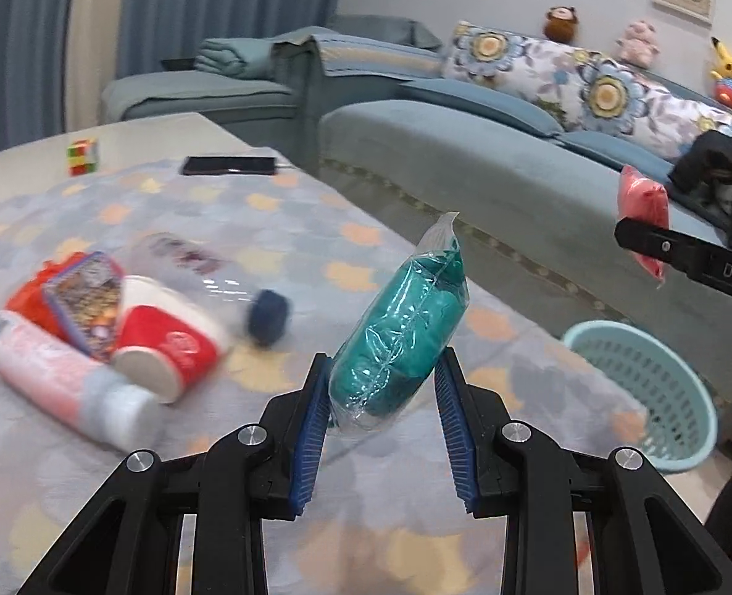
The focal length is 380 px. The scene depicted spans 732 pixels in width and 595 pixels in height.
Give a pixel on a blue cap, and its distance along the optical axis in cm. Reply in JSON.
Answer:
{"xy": [269, 317], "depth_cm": 26.7}

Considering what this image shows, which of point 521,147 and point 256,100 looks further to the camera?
point 256,100

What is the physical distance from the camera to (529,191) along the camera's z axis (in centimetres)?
80.4

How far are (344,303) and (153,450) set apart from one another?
203 millimetres

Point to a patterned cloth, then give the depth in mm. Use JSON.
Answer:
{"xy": [294, 230], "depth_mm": 435}

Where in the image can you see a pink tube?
(66,379)

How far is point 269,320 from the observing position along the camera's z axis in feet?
0.877

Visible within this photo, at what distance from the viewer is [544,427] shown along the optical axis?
0.808ft

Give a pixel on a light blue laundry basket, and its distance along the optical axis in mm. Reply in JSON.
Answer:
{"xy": [652, 391], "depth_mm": 455}

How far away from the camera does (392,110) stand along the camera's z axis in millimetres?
1127

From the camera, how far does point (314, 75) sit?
1203mm

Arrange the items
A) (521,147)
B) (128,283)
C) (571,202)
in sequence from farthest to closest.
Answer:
(521,147), (571,202), (128,283)

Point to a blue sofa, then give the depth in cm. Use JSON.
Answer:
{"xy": [479, 150], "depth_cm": 89.2}

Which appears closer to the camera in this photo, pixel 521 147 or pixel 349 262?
pixel 349 262

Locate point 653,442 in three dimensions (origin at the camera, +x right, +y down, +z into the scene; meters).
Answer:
(0.436, 0.236, 0.431)

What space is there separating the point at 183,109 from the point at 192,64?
0.779m

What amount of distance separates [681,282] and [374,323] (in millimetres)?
817

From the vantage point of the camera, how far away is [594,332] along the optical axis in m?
0.472

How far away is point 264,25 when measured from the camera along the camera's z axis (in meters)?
1.882

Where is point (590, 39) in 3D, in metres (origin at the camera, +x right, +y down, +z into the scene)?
(0.961, -1.099, 1.141)

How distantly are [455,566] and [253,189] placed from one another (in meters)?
0.507

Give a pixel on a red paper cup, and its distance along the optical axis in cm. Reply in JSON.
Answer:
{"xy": [171, 348], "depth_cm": 21.3}

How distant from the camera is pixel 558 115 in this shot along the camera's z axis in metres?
1.150
